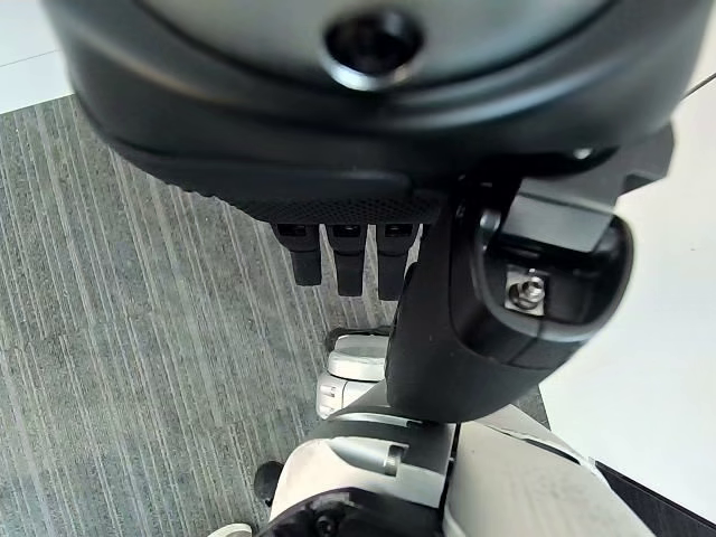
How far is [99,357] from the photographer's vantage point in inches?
22.17

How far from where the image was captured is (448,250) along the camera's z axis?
0.066 m

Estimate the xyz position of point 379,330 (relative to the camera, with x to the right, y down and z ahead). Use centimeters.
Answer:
(1.1, 9.0, 60.2)

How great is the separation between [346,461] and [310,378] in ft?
1.664

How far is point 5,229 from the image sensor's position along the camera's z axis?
55.4 cm

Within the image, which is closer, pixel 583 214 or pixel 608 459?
pixel 583 214

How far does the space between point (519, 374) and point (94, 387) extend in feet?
2.351

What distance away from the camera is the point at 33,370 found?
1.811ft

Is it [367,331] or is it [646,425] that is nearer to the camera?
[646,425]

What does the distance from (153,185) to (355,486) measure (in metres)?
0.641

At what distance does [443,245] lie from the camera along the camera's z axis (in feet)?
0.222

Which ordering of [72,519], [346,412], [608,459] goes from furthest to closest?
[72,519] > [608,459] > [346,412]

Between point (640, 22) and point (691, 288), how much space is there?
13.94 inches

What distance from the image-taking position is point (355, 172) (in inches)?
2.35

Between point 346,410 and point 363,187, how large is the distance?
0.315ft

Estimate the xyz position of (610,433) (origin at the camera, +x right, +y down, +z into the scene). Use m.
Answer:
(0.311, 0.201, 0.441)

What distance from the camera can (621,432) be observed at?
1.381ft

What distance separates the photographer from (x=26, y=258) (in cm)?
55.6

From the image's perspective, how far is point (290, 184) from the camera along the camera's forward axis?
0.064m

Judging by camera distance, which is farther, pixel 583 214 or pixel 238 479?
pixel 238 479

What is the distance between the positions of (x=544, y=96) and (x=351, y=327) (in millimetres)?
569

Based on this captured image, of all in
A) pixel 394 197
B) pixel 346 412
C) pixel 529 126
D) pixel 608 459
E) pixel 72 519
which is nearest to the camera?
pixel 529 126

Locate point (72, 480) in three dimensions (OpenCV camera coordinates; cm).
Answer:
(-50.2, 33.4, 55.3)
